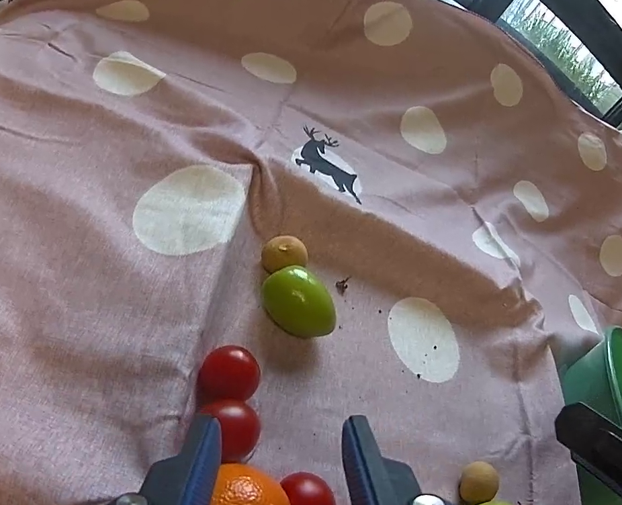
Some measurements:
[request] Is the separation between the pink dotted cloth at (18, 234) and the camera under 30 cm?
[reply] Yep.
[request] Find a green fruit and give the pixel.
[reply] (297, 301)
